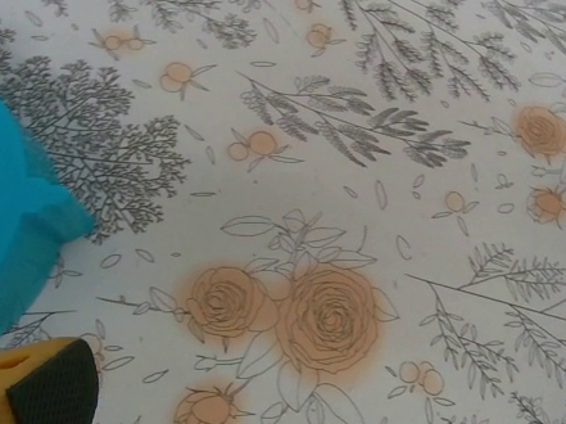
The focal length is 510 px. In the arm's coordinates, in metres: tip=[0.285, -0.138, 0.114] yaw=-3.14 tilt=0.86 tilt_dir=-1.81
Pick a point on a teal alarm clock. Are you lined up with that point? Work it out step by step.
Teal alarm clock: pixel (0, 216)
Spot straight below the gripper: (265, 369)
Error right in the picture ≈ -0.085 m
Error up in the picture ≈ 0.042 m
Picture right, in the arm's axes = (cos(yaw), sin(yaw)) = (cos(-3.14), sin(-3.14)) = (-1.000, -0.002)
Picture up, in the arm's axes = (-sin(yaw), cos(yaw)) = (0.002, -1.000)
Move = error right × picture right + error up × picture up = -0.085 × (-1.000, -0.002) + 0.042 × (0.002, -1.000) = (0.085, -0.042) m
Target = tip + move = (0.285, -0.138) + (0.085, -0.042) = (0.370, -0.180) m
Distance to move = √(0.085² + (-0.042)²) = 0.095 m
Lined up (within 0.02 m)? 0.095 ≥ 0.02, so no
